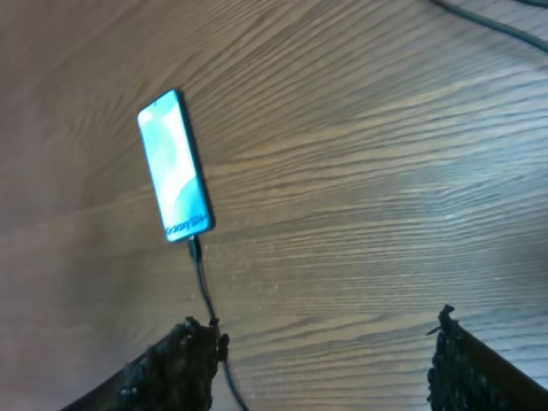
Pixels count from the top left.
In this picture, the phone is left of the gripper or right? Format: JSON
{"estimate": "left"}
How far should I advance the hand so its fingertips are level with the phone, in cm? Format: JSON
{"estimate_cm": 30.7}
